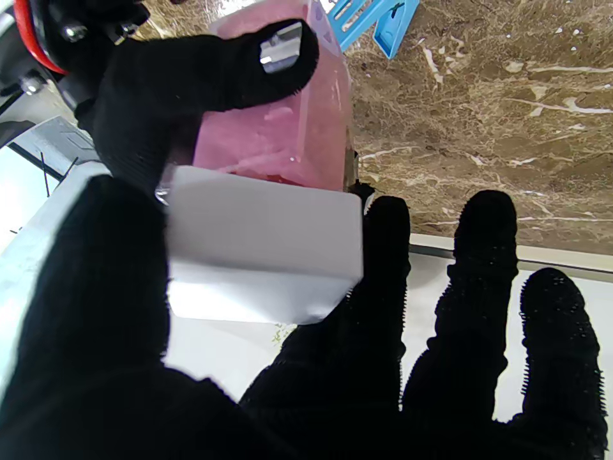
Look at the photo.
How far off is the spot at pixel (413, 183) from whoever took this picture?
Approximately 49.9 centimetres

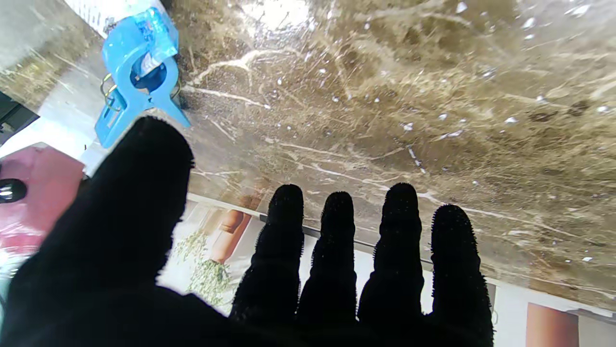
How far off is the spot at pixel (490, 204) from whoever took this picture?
Approximately 25.9 centimetres

